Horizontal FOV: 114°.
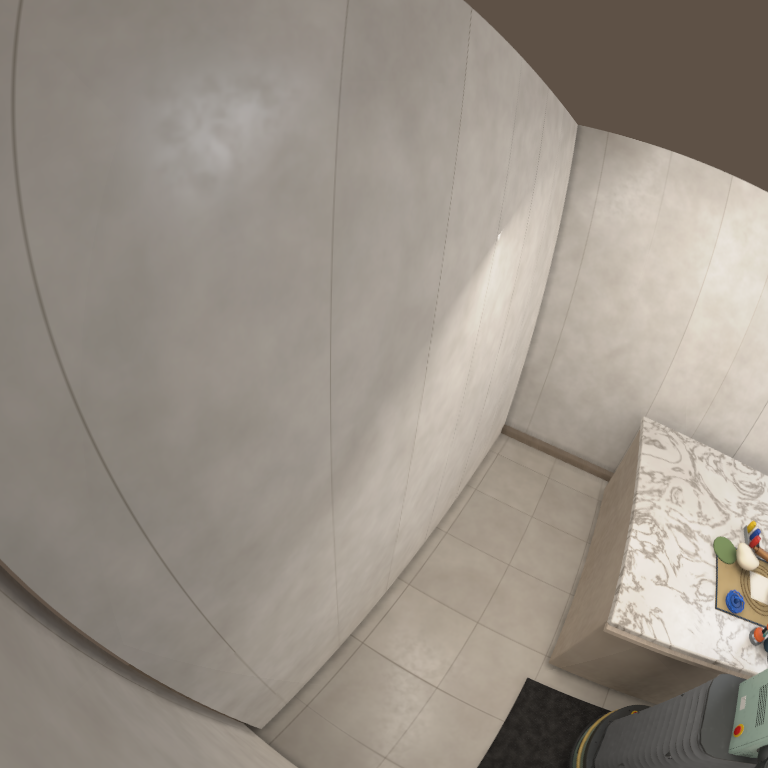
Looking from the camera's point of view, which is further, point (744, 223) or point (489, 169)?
point (744, 223)

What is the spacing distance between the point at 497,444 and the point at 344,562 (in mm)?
2141

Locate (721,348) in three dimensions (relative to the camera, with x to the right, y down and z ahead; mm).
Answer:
(2226, -234, 1850)

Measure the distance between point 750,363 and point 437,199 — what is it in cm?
252.2

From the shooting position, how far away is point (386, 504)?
4.244ft

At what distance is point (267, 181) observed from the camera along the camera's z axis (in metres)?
0.420

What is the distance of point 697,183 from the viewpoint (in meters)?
1.540

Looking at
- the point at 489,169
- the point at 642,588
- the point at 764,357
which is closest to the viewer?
the point at 489,169

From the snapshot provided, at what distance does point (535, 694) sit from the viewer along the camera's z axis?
1414mm

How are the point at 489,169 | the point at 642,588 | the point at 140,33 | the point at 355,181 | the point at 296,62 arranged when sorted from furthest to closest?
the point at 642,588 > the point at 489,169 > the point at 355,181 > the point at 296,62 > the point at 140,33

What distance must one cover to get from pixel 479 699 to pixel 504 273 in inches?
79.03

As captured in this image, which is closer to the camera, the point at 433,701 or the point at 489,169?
the point at 489,169

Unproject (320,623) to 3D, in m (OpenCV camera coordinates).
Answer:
(-0.238, 0.897, 1.239)

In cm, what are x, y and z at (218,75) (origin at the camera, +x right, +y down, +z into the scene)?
(-17.7, -33.0, 29.2)

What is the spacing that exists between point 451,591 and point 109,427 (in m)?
2.083

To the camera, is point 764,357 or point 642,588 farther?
point 764,357

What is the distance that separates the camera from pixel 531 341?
2.710 m

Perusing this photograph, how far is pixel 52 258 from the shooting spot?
24.5 centimetres

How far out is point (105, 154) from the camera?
24.5 cm

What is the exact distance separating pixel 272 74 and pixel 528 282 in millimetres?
1824

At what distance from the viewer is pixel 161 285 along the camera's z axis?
1.188 ft

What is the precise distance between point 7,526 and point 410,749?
6.144 ft

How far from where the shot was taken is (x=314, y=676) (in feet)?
4.906
